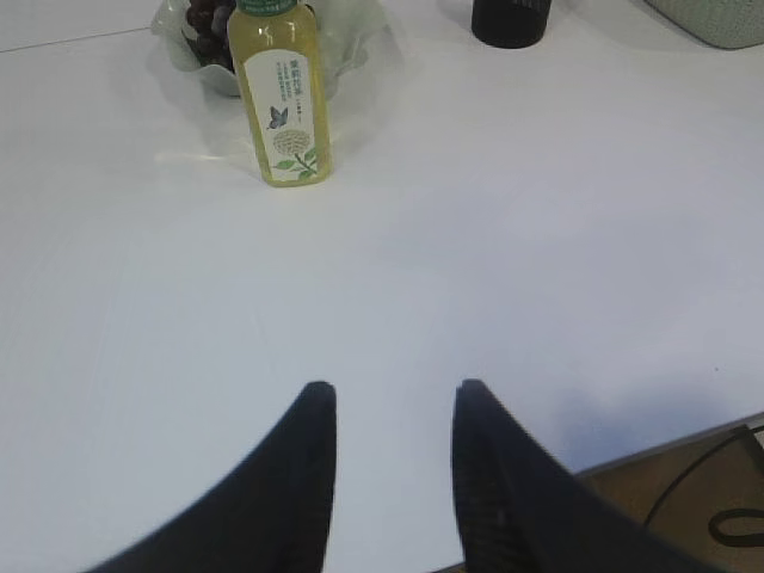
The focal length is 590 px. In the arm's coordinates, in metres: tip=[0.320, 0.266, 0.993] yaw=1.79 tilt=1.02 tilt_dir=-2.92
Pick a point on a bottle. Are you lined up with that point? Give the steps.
Bottle: pixel (271, 32)
Spot straight below the gripper: below the picture
Error right in the picture: about -0.079 m
Error up in the picture: about 0.314 m
Picture right, in the arm's axes = (cos(yaw), sin(yaw)) = (cos(1.79), sin(1.79)) = (-0.217, 0.976)
Picture up, in the arm's axes = (-sin(yaw), cos(yaw)) = (-0.976, -0.217)
Move = error right * picture right + error up * picture up = -0.079 * (-0.217, 0.976) + 0.314 * (-0.976, -0.217) = (-0.289, -0.145) m
Goal = tip + move = (0.320, 0.266) + (-0.289, -0.145) = (0.031, 0.121) m
Length of the move = sqrt((-0.289)^2 + (-0.145)^2) = 0.323 m
Lined up (within 0.02 m)? 0.323 >= 0.02, so no
